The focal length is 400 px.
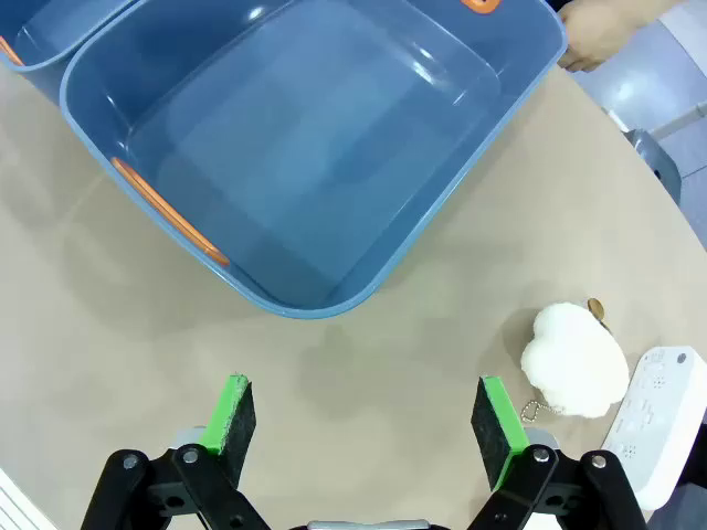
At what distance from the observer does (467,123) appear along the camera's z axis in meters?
0.29

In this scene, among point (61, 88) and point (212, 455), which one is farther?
point (61, 88)

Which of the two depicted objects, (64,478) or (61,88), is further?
(64,478)

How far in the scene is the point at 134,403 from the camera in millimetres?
229

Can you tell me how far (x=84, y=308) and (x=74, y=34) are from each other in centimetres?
24.5

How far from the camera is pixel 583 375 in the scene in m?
0.25

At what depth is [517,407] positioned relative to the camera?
0.27 metres

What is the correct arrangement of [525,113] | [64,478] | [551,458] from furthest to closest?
[525,113] → [64,478] → [551,458]

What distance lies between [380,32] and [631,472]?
41.2 centimetres

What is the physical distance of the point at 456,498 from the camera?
0.26m

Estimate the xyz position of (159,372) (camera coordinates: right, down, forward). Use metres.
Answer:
(-0.127, 0.065, 0.235)

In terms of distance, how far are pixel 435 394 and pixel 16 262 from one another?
1.072ft

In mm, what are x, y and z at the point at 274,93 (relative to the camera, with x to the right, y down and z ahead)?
(-58, -131, 269)

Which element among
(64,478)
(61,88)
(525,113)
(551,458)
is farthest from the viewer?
(525,113)

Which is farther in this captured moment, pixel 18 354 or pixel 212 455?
pixel 18 354

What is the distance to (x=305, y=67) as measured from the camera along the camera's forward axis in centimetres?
27.5

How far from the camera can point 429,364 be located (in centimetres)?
26.5

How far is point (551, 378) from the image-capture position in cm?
25.1

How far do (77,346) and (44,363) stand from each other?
35mm

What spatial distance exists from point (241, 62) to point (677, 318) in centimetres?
47.0

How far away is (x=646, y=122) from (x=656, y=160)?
18.52 inches

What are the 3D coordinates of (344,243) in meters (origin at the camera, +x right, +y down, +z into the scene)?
(-0.007, -0.019, 0.260)

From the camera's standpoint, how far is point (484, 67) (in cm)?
30.2
